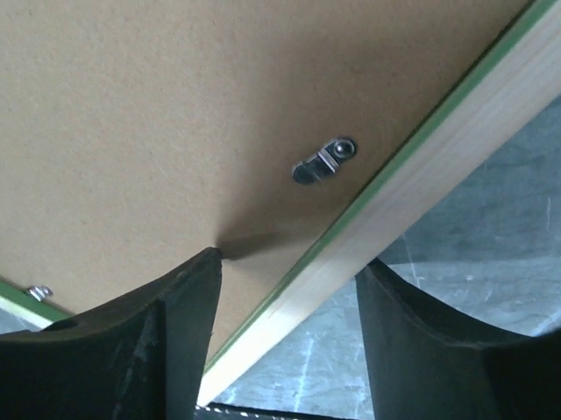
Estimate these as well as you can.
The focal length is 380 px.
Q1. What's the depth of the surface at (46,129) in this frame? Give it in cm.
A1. 13.8 cm

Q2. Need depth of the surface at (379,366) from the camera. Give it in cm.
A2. 10.0 cm

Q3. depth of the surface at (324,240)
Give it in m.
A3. 0.132 m

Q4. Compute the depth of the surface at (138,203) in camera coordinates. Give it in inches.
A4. 5.9 in

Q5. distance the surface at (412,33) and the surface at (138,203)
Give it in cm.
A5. 11.3 cm

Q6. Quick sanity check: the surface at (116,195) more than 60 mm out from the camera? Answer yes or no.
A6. yes

